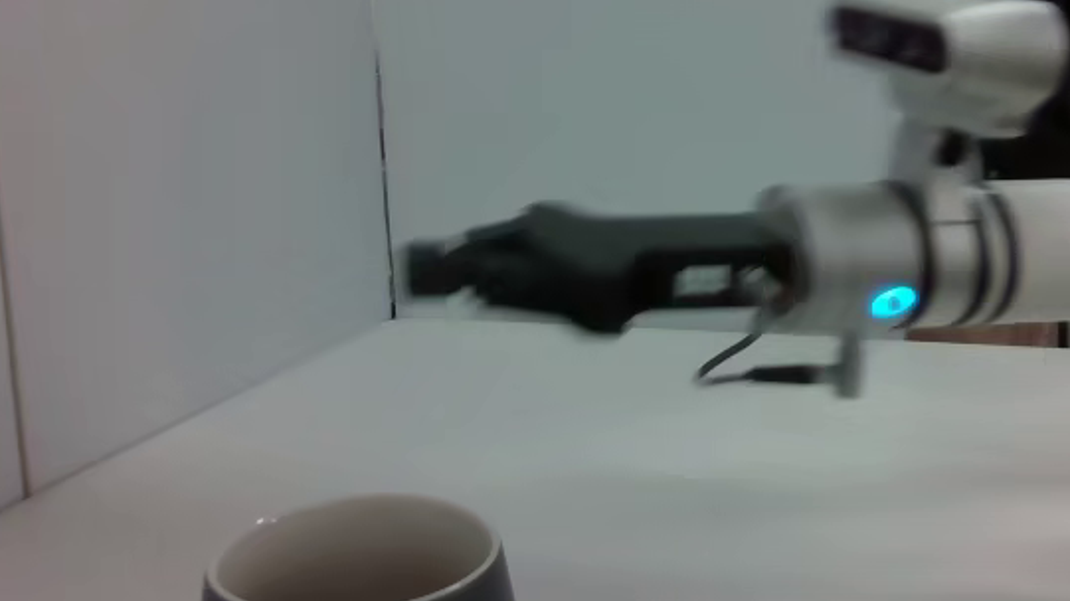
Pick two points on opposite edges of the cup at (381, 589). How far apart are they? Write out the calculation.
Physical span ≈ 7.7 cm
Endpoints: (204, 589), (511, 589)
Span in the image = 511 − 204 = 307 px
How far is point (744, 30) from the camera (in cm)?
84.5
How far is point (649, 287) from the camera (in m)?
0.441
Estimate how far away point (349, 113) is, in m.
0.907
